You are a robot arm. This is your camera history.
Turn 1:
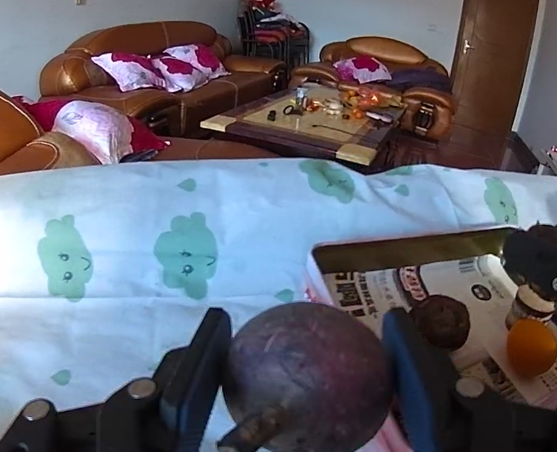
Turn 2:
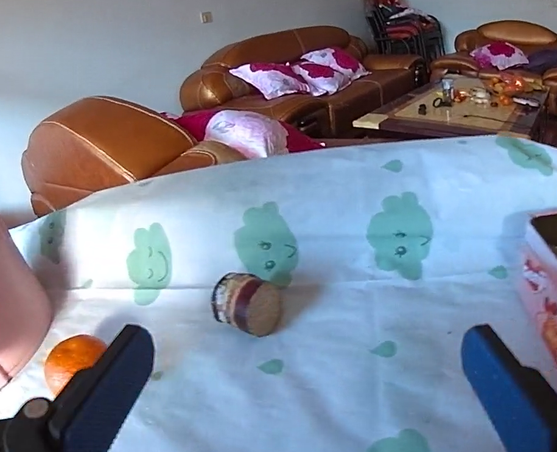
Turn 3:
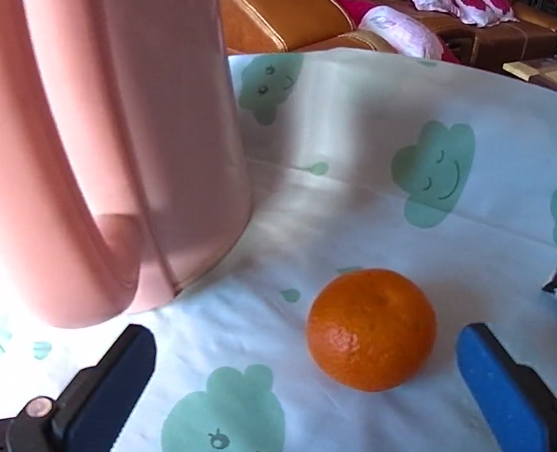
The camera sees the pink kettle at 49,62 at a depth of 8.4 cm.
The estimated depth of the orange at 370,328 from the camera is 11.5 cm.
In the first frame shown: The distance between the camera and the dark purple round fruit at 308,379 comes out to 8.4 cm.
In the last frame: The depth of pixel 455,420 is 11.6 cm.
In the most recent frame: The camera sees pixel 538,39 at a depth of 202.2 cm.
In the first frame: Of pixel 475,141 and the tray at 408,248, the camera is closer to the tray at 408,248.
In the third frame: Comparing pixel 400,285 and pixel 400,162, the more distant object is pixel 400,162.
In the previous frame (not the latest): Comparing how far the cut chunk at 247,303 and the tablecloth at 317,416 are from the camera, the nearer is the tablecloth.
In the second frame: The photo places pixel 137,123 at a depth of 110.2 cm.
